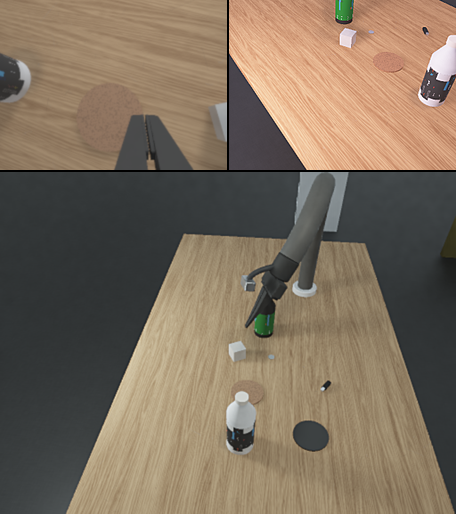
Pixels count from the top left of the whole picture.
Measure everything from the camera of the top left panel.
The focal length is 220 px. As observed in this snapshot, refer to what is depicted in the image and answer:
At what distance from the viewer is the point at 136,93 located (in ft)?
1.010

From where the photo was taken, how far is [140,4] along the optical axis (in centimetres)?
32.7

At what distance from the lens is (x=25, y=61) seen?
0.354 metres

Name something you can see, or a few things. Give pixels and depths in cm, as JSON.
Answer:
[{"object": "coaster", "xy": [107, 116], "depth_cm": 30.8}]

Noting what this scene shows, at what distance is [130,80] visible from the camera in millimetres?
313

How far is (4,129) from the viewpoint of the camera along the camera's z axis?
344mm

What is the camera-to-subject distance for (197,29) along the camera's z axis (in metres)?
0.303

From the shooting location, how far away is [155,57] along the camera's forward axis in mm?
310

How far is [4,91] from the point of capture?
0.302 metres
